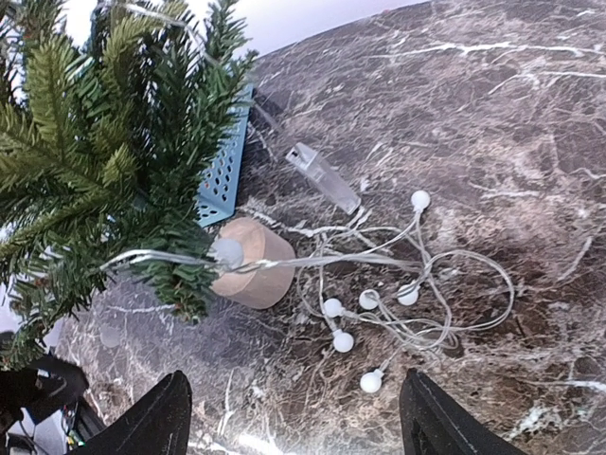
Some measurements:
which direction does the white bulb at x=344, y=340 need to be dragged to reach the tree at x=115, y=123, right or left?
left
Reply with right or left: which side of the white bulb at x=344, y=340 is the blue basket at x=218, y=193 on in the image?
left
If the robot picked up the blue basket at x=218, y=193, which way would it have to carry it in the image to reach the tree at x=115, y=123, down or up?
up
hey, quick one: if someone slid the tree at x=115, y=123 over to the blue basket at x=218, y=193, would it be getting closer to the camera or farther from it?
farther
which way does the blue basket at x=218, y=193 move in the image to get to the white bulb at x=344, y=340, up or down?
down
Which is it for the blue basket at x=218, y=193 to reach the white bulb at x=344, y=340: farther from the camera, or closer to it?
closer
